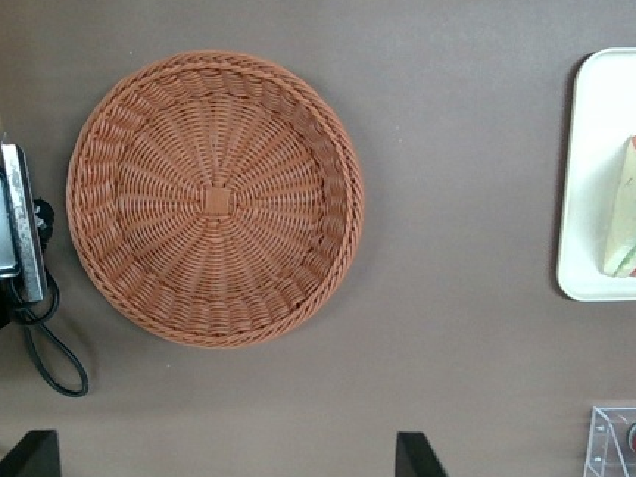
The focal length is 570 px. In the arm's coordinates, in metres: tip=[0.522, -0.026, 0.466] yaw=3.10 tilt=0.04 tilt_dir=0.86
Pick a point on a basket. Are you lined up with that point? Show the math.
Basket: at (214, 196)
Spot straight below the gripper: (270, 224)
Error right in the image: about -0.057 m
Error up in the image: about 0.030 m
Image right, in the arm's axes = (cos(yaw), sin(yaw)) = (cos(3.10), sin(3.10)) = (-0.999, 0.042)
Image up, in the arm's axes = (-sin(yaw), cos(yaw)) = (-0.042, -0.999)
Move = error right * image right + error up * image up = -0.057 * (-0.999, 0.042) + 0.030 * (-0.042, -0.999) = (0.056, -0.032) m
New position = tip + move = (0.522, -0.026) + (0.056, -0.032) = (0.578, -0.058) m
Length of the move = sqrt(0.056^2 + (-0.032)^2) = 0.064 m
Lined up (within 0.02 m)? 0.064 >= 0.02, so no
